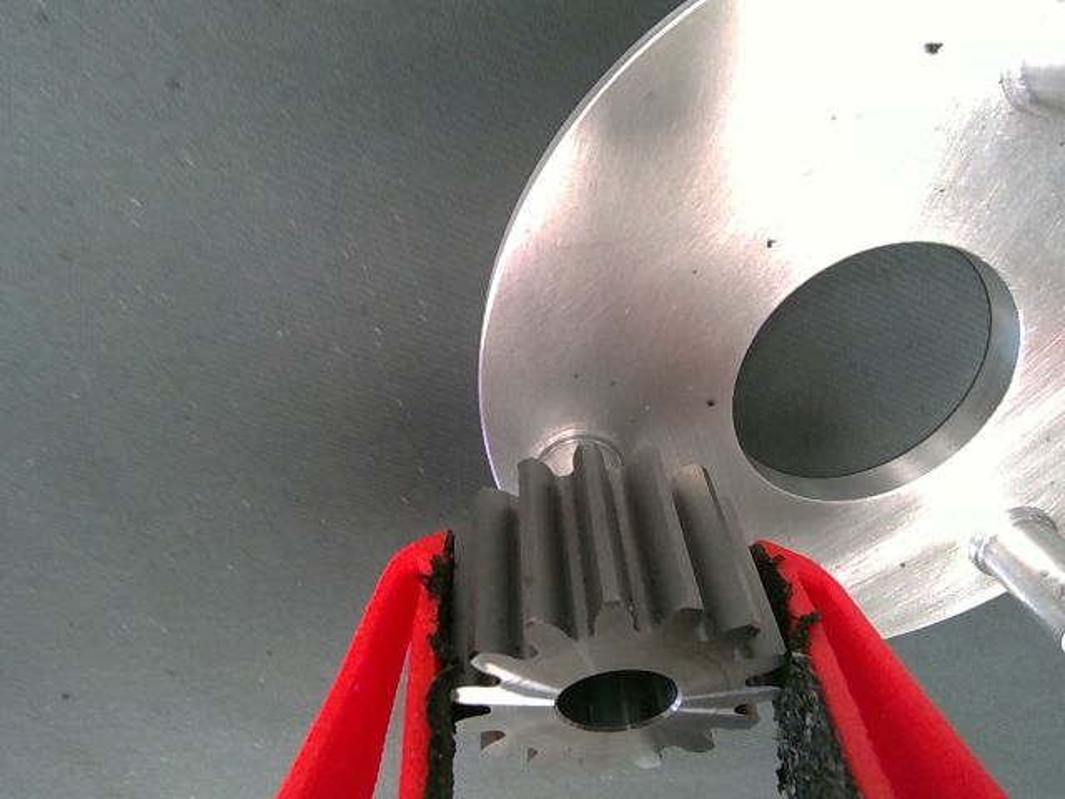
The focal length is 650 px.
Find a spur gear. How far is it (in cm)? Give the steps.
Pixel: (616, 633)
Edge pixels: (455, 606), (769, 606)
Size in pixels = 769 - 455 = 314 px
Actual size ≈ 3.9 cm
Distance = focal length * actual size / size in pixels = 650 * 3.9 / 314 = 8.1 cm
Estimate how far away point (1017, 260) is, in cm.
10.2
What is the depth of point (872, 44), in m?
0.083
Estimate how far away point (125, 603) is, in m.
0.136
